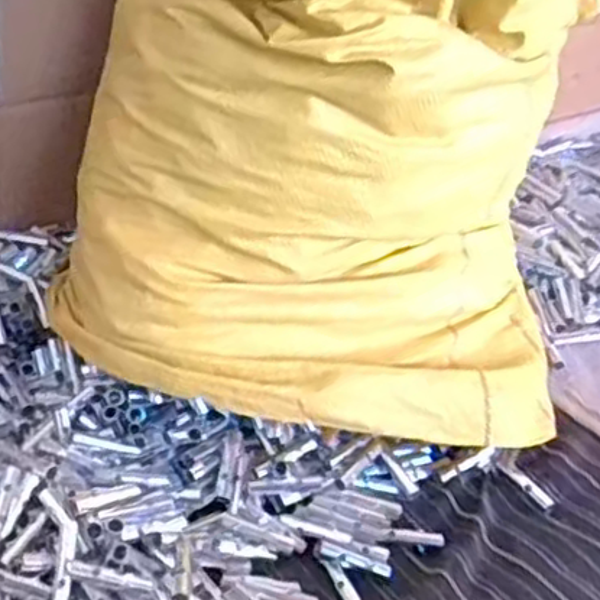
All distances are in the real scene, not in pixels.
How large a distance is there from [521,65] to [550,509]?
275 mm

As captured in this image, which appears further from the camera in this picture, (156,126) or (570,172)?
(570,172)

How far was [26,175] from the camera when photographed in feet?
2.076

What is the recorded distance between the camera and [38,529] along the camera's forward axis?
18.28 inches

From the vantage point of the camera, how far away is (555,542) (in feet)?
1.799

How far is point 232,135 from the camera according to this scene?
48.7 cm

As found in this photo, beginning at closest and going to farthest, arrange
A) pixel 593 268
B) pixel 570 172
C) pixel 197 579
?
1. pixel 197 579
2. pixel 593 268
3. pixel 570 172

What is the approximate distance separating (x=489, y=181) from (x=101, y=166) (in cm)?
24.2

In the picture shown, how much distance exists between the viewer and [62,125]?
0.624 meters

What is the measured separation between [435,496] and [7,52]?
0.407 meters

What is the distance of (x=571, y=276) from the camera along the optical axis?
78.1 centimetres

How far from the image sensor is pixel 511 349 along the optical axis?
2.072 ft

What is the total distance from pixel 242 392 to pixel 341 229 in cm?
11.3

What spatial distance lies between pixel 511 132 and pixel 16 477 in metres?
0.357

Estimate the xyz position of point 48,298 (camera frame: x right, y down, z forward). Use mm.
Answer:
(-175, -1, 589)

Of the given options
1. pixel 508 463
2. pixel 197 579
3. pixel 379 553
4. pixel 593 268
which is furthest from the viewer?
pixel 593 268

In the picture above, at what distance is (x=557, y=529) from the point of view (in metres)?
0.558

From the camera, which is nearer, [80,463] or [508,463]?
[80,463]

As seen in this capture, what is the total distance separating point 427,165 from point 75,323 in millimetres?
235

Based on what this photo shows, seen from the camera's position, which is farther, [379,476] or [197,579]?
[379,476]

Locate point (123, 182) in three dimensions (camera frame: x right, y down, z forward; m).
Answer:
(-0.107, -0.071, 0.516)

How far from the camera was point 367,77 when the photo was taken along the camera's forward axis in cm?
46.4

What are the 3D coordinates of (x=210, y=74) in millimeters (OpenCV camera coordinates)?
(-49, -123, 472)
